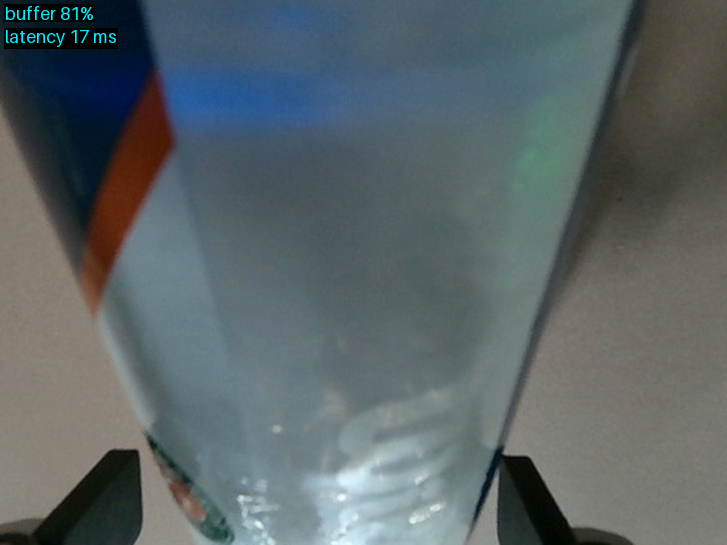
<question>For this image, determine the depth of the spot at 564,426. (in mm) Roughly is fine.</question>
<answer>about 199 mm</answer>
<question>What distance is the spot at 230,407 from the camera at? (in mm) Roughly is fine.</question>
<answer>about 119 mm</answer>
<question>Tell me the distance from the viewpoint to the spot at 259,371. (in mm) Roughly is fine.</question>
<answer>about 114 mm</answer>
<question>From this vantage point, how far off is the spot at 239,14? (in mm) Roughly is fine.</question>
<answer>about 88 mm</answer>
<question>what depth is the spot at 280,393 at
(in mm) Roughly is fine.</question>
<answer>about 117 mm</answer>
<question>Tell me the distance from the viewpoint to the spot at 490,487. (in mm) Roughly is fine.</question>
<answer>about 225 mm</answer>
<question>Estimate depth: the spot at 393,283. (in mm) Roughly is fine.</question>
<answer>about 116 mm</answer>
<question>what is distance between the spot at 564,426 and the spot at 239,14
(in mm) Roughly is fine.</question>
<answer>about 165 mm</answer>
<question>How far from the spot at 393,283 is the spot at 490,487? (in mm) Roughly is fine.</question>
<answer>about 140 mm</answer>
